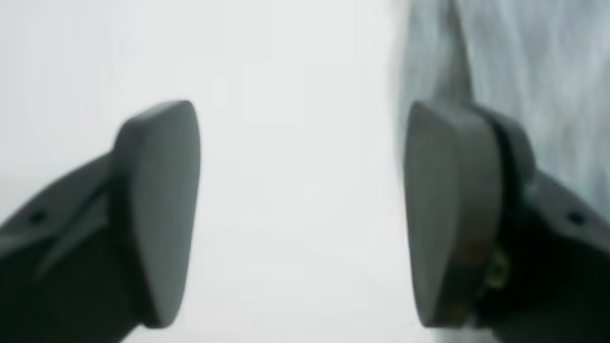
### Estimate how far from the lens point (521,55) is.
A: 2.4 cm B: 23.1 cm C: 5.1 cm D: 10.8 cm
B

### How far away does point (219,39) sit from the point where this was shot?
A: 19.9 cm B: 28.6 cm
B

### point (608,335) or point (262,161) nearer to camera
A: point (608,335) B: point (262,161)
A

